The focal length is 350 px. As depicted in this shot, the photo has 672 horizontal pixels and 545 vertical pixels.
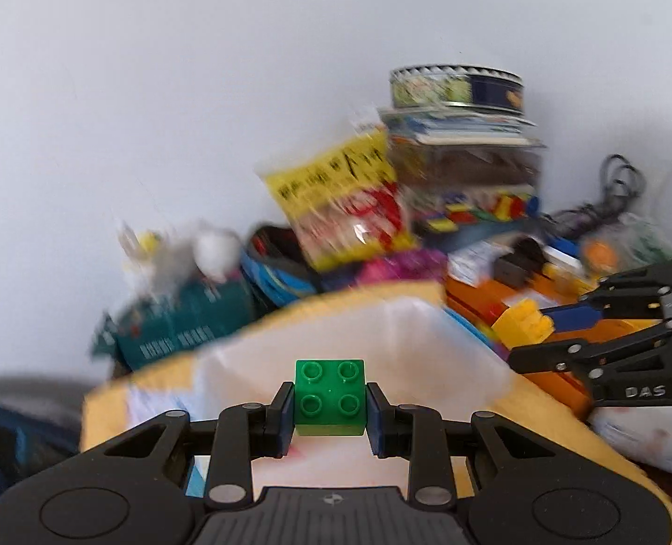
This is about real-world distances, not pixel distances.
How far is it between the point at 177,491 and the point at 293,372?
1.140 feet

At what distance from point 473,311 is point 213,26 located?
723 mm

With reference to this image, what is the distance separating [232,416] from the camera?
9.1 cm

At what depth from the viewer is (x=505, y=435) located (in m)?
0.08

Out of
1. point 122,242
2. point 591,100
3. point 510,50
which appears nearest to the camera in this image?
point 122,242

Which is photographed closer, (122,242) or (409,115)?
(122,242)

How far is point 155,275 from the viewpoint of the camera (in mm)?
555

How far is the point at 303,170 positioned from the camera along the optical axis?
689 millimetres

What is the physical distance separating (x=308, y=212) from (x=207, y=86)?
1.087 ft

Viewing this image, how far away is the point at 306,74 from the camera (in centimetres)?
63.6

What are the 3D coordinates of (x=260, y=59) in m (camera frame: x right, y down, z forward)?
(-0.144, -0.432, 0.596)

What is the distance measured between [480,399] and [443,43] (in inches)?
30.58

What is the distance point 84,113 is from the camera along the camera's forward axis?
507 millimetres

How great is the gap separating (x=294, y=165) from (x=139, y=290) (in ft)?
1.27

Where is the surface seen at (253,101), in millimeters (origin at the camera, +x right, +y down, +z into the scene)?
(-160, -346, 627)

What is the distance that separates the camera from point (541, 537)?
0.04 m

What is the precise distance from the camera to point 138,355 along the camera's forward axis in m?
0.53

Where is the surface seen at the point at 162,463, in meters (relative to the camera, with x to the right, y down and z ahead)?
(-0.039, 0.041, 0.062)

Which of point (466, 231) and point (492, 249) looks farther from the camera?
point (466, 231)

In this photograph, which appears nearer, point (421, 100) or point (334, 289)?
point (421, 100)

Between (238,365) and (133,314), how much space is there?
329mm

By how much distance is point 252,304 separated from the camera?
59.8 cm

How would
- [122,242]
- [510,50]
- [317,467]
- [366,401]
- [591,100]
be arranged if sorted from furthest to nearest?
1. [510,50]
2. [591,100]
3. [122,242]
4. [317,467]
5. [366,401]
